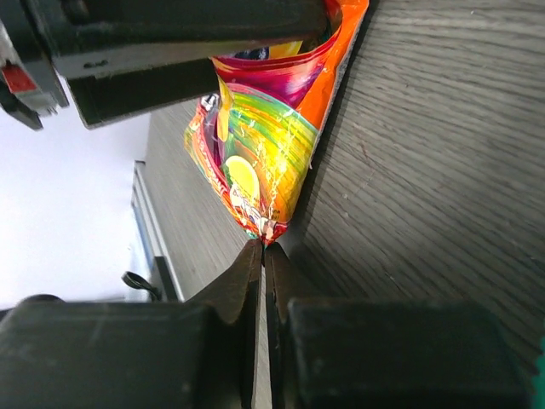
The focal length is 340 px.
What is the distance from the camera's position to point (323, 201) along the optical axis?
0.420ft

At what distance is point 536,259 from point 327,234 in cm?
6.7

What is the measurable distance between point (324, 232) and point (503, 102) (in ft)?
0.230

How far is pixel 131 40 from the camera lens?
0.067 meters

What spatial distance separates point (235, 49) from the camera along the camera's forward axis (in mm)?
95

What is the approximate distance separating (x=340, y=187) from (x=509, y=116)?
0.183 feet

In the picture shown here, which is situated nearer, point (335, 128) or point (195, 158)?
point (335, 128)

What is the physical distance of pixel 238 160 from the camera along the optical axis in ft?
0.449

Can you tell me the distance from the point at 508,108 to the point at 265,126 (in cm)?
7.4

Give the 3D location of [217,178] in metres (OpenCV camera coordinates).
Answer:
(-0.025, -0.015, 0.166)

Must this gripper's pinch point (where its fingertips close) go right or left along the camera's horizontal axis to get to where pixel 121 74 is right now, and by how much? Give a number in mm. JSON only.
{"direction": "left", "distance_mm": 71}

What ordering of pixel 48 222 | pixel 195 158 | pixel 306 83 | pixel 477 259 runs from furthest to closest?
pixel 48 222
pixel 195 158
pixel 306 83
pixel 477 259

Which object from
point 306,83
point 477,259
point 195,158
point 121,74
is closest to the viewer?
point 477,259

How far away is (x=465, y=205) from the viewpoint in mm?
81

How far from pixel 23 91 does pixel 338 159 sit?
0.311ft

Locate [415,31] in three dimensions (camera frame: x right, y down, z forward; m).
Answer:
(0.041, -0.050, 0.093)

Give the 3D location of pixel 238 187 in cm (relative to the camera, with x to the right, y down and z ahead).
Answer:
(-1.2, -0.9, 13.9)

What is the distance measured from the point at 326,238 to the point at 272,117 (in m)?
0.049

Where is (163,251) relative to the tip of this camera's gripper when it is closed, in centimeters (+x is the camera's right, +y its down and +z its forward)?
(-11.0, 2.9, 21.1)

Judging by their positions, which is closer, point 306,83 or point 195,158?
point 306,83

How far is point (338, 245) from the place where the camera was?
4.75 inches

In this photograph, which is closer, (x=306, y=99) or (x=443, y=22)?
(x=443, y=22)

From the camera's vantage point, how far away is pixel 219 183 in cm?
16.4

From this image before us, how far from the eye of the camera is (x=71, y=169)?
47.7cm

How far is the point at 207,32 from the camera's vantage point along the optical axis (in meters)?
0.084

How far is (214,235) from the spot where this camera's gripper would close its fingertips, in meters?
0.087

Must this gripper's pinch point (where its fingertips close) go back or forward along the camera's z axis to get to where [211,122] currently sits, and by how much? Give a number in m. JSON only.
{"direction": "forward", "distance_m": 0.026}
